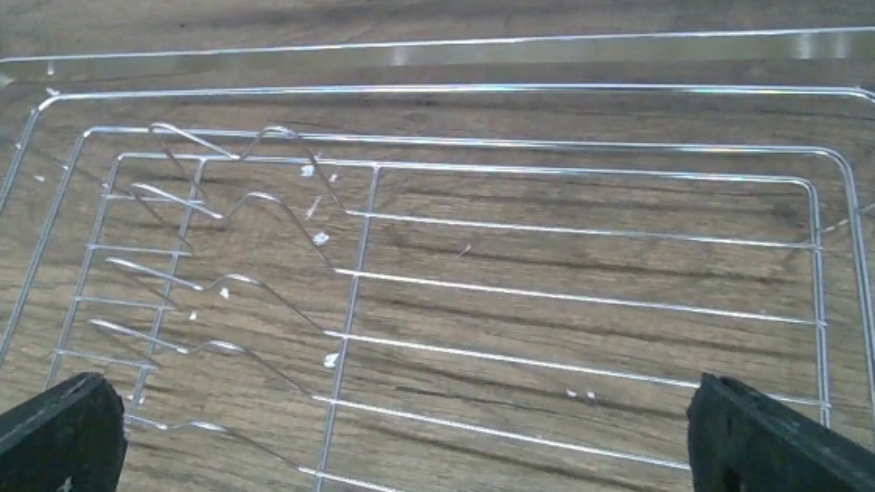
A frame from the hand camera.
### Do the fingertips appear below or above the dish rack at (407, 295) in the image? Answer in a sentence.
The fingertips appear below the dish rack at (407, 295) in the image.

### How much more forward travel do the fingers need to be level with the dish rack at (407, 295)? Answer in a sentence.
The approach-axis offset between the TCP and the dish rack at (407, 295) is 18.8 cm.

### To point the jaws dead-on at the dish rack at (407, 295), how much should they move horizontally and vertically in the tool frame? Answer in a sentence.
The alignment correction needed for the dish rack at (407, 295) in the gripper frame is 0.2 cm to the right and 10.7 cm down.

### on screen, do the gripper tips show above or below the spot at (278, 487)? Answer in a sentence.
In the picture, the gripper tips are above the spot at (278, 487).

